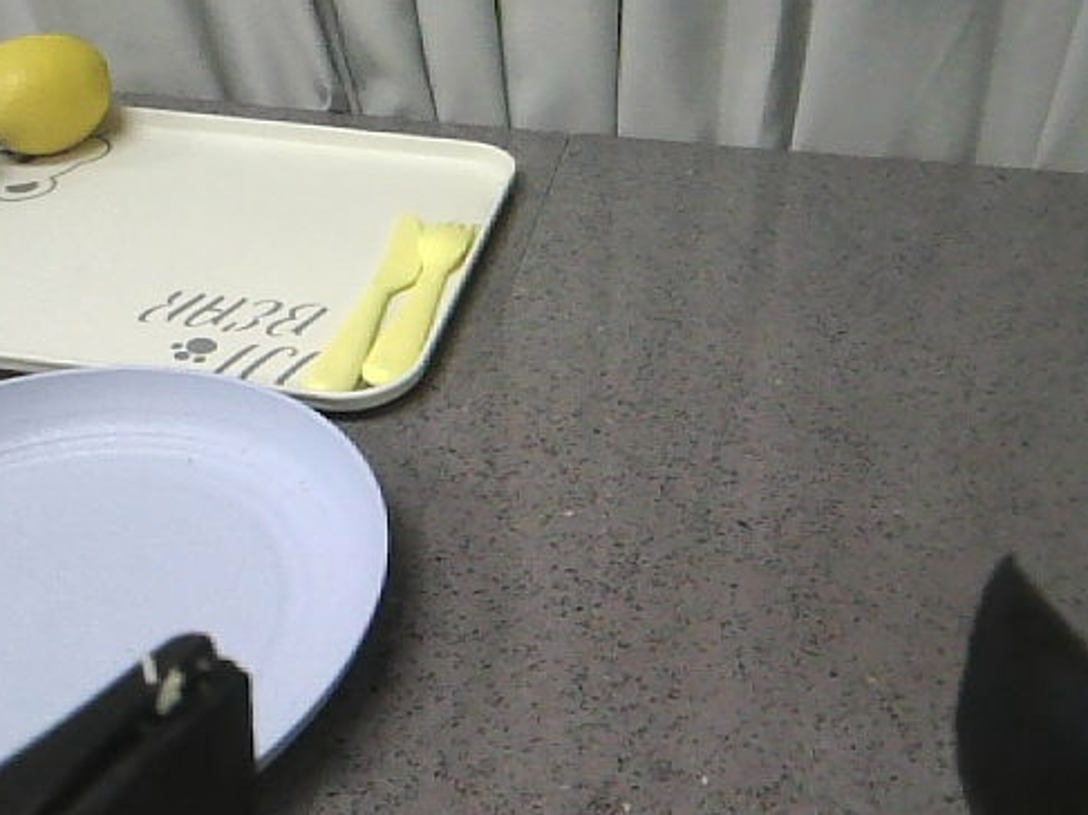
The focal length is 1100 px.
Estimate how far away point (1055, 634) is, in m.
0.105
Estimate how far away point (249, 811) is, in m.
0.117
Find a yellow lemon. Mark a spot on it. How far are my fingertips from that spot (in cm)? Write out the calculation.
Where the fingertips would meet: at (603, 704), depth ≈ 11.7 cm
Yellow lemon: at (36, 90), depth ≈ 62.7 cm
Forward = object depth − fingertip depth = 62.7 − 11.7 = 51.0 cm
Right of the fingertips ≈ -30.6 cm
Down from the fingertips ≈ -20.7 cm
Total distance = √(forward² + right² + down²) = √(51.0² + (-30.6)² + (-20.7)²) = 63.0 cm
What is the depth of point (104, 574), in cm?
39.4
